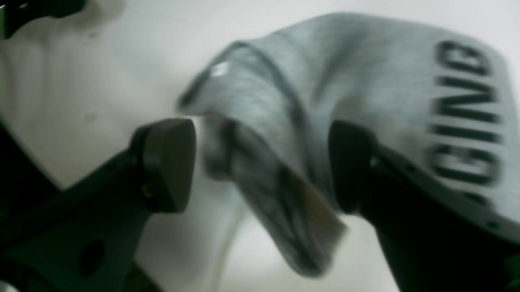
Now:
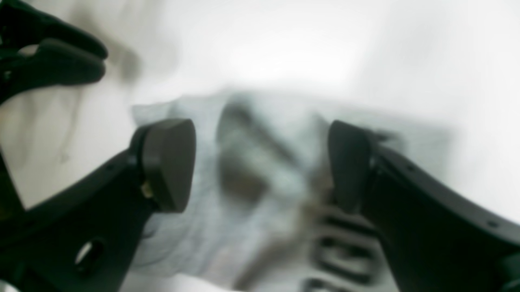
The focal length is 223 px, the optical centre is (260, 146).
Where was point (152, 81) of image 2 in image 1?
[184, 27]
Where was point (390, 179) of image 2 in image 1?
on the gripper
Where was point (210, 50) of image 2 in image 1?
out of view
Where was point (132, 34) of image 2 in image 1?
out of view
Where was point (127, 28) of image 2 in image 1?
out of view
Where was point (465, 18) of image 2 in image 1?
out of view
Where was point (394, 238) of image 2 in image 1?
on the gripper
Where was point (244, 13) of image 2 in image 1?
out of view
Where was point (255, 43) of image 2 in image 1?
out of view
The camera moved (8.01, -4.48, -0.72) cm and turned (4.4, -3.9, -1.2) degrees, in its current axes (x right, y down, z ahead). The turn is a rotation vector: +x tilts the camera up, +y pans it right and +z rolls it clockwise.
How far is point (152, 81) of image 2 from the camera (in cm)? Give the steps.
In image 1: (184, 27)
Lens distortion: small
With the camera's turn undone = (184, 27) rotated by (-4.4, 3.9, 1.2) degrees = (205, 49)
Disparity in x = 205 - 152 = 53 px
Pixels from centre = 205 - 260 = -55 px
Depth = (focal length · move right - pixels from centre · move ahead) / disparity = (223 · 8.01 - (-55) · (-0.72)) / 53 = (1786.23 - 39.6) / 53 = 1746.63 / 53 = 33.0 cm
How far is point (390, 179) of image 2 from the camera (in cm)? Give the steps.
In image 1: it moves with the camera, so can't triangulate
Depth by eye ≈ 6.7 cm
